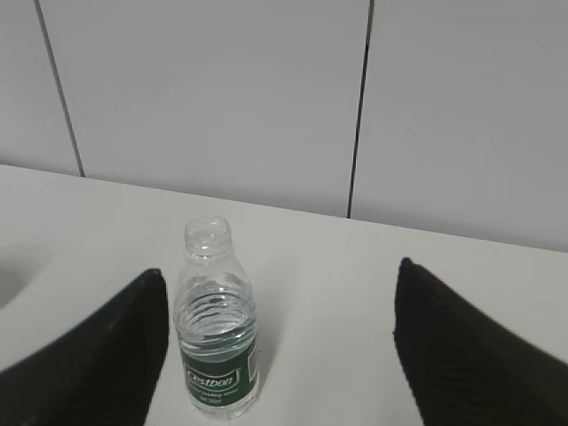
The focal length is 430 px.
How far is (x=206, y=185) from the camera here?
24.49 inches

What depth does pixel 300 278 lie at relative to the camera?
1.576ft

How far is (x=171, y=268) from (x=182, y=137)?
0.187 m

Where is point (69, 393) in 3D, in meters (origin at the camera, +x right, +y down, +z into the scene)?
(-0.034, 0.031, 0.069)

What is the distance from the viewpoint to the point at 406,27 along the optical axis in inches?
17.51

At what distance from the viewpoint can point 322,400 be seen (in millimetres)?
362

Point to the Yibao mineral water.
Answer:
[217, 334]

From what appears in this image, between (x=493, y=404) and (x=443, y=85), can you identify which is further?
(x=443, y=85)

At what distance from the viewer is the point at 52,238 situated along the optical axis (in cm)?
53.0

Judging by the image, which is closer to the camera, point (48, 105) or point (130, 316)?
point (130, 316)

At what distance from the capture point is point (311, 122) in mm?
530

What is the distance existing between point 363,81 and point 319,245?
198mm

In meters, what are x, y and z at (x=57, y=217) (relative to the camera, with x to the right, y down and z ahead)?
(-0.294, 0.027, 0.564)

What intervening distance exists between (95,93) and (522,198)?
1.811ft

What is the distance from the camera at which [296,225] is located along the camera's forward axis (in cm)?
55.8

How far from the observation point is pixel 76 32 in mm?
537

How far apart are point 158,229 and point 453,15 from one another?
408 millimetres

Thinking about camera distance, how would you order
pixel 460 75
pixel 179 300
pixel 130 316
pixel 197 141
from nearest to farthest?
1. pixel 130 316
2. pixel 179 300
3. pixel 460 75
4. pixel 197 141
